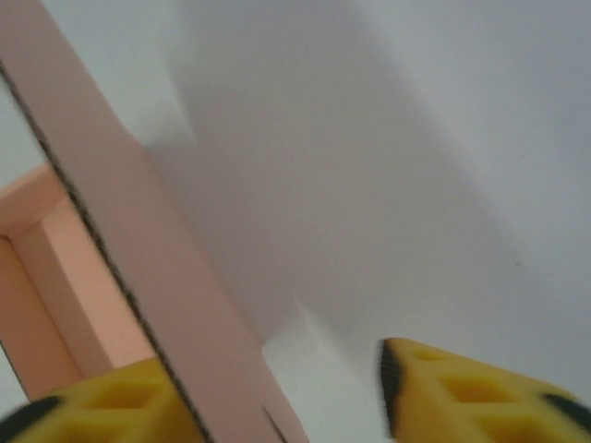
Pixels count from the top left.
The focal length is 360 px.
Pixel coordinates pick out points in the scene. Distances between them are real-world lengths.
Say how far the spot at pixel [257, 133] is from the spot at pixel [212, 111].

34mm

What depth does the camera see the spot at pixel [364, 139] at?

239mm

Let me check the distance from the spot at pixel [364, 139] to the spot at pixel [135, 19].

181mm

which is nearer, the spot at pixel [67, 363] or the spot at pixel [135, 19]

the spot at pixel [67, 363]

